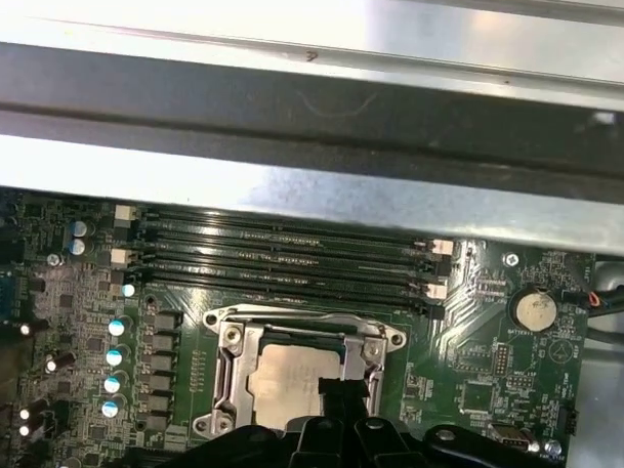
Measured in 3D, the distance from the round coin battery at 532,309 to the spot at 547,38 is fifteen centimetres.
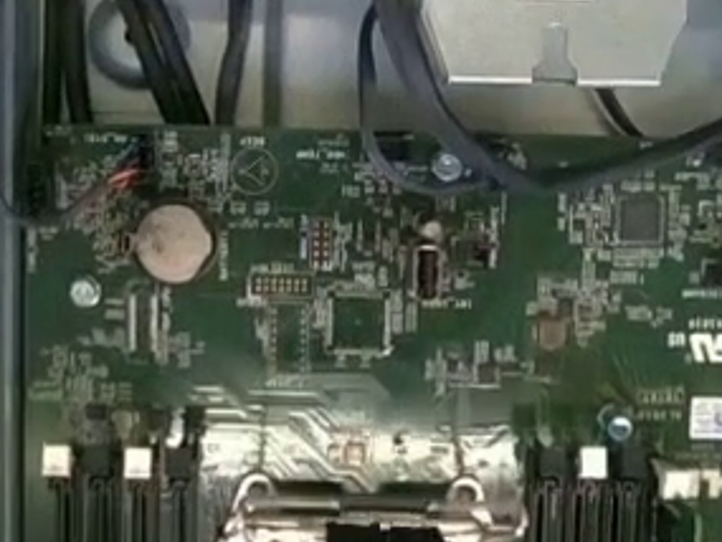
Measured in 3D, the distance from the spot at 500,252 to the motherboard at 535,325 is two centimetres.
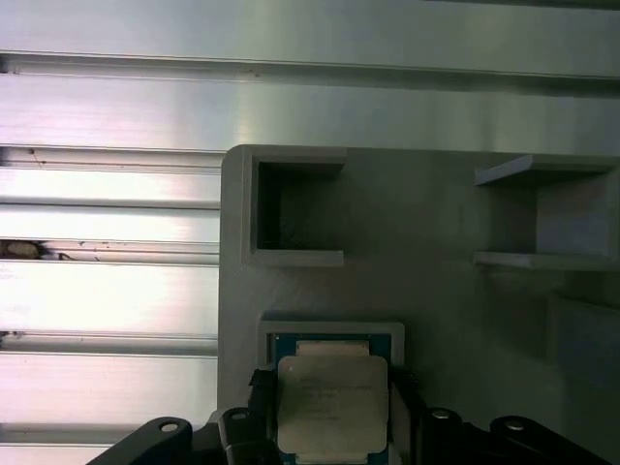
Measured in 3D, the distance from the spot at 591,428 to the cpu at 331,401 is twelve centimetres.
